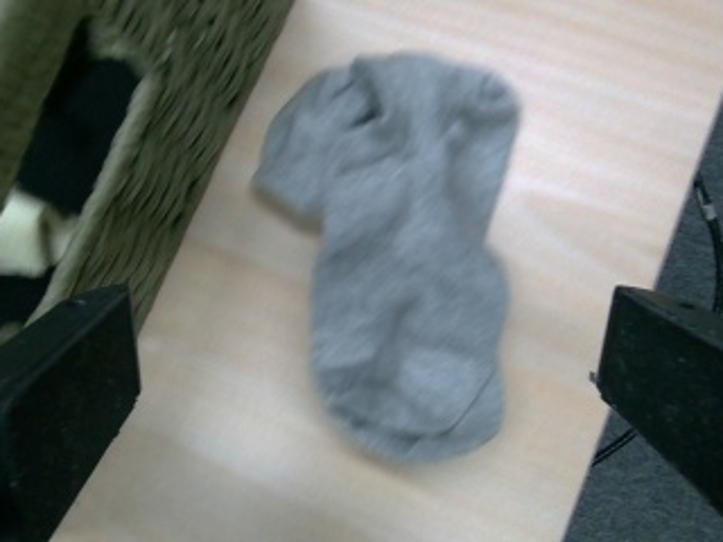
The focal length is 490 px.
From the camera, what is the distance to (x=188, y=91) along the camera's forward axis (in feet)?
0.515

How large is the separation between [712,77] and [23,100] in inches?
9.52

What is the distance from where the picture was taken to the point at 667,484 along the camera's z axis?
32.10 inches

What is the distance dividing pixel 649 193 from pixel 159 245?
0.193m

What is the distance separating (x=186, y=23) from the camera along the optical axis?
14.0 cm

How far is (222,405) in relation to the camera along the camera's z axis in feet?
0.642

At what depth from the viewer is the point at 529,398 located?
19.6 centimetres

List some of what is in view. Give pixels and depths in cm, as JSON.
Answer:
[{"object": "woven basket", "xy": [172, 136], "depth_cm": 15.7}, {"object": "grey sock", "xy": [403, 247], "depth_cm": 19.9}]

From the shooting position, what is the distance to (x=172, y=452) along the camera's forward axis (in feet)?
0.637

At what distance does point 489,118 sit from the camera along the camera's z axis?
0.196 metres

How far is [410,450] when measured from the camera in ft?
0.627

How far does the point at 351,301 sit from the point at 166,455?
0.098 meters

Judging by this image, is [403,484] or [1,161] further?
[403,484]

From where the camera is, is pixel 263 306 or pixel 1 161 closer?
pixel 1 161

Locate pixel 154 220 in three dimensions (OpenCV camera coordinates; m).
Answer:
(-0.074, -0.018, 0.170)

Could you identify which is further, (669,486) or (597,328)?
(669,486)

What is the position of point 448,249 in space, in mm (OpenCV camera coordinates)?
(34, -9, 199)

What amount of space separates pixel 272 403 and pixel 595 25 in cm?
20.4
